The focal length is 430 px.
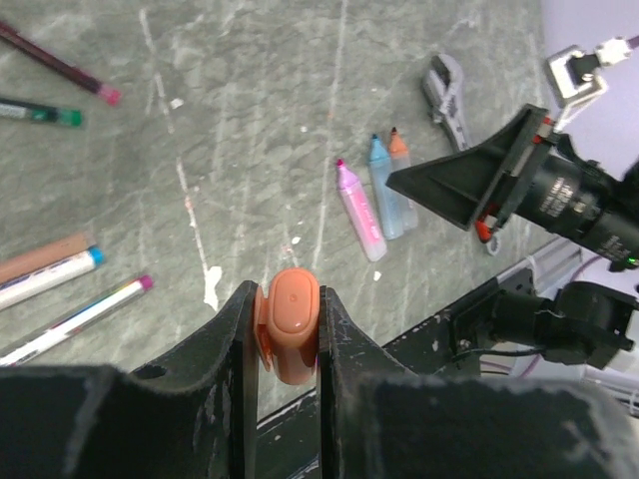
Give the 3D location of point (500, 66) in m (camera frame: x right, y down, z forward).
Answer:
(0.238, -0.228, 0.569)

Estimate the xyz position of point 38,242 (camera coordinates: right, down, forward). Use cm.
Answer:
(-16.6, 0.2, 24.9)

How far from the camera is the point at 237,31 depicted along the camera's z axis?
1.069 feet

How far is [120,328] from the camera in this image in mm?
280

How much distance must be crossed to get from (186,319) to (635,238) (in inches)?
13.35

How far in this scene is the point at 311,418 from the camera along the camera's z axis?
0.38 m

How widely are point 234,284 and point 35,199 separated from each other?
0.14m

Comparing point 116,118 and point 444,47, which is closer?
point 116,118

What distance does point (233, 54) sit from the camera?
1.065ft

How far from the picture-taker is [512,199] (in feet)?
1.08

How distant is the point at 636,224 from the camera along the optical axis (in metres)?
0.32

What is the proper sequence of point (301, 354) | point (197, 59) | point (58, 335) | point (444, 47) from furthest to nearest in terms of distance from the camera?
point (444, 47) > point (197, 59) > point (58, 335) > point (301, 354)

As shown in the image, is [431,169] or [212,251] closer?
[212,251]

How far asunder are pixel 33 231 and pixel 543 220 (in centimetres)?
36.4

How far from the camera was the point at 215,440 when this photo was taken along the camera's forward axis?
0.248 ft

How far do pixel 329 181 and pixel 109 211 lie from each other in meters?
0.19

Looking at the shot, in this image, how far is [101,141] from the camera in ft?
0.88
